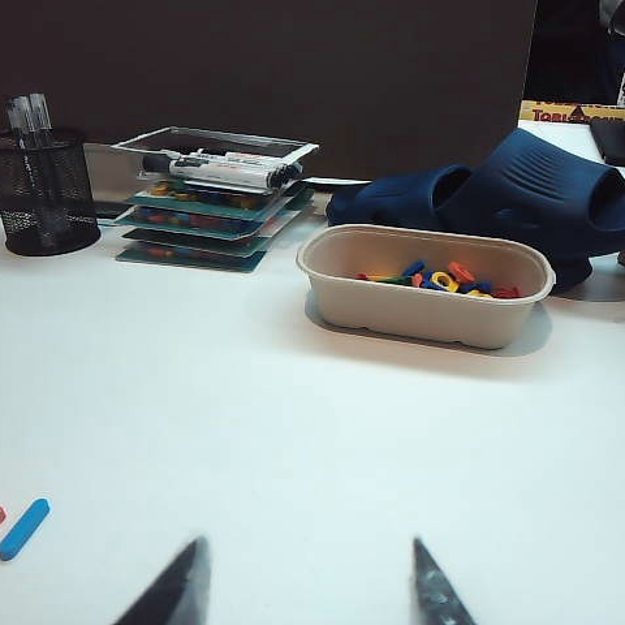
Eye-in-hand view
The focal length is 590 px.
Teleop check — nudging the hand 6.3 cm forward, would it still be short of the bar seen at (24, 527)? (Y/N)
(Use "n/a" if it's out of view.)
Y
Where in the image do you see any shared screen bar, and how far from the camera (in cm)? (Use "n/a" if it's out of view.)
n/a
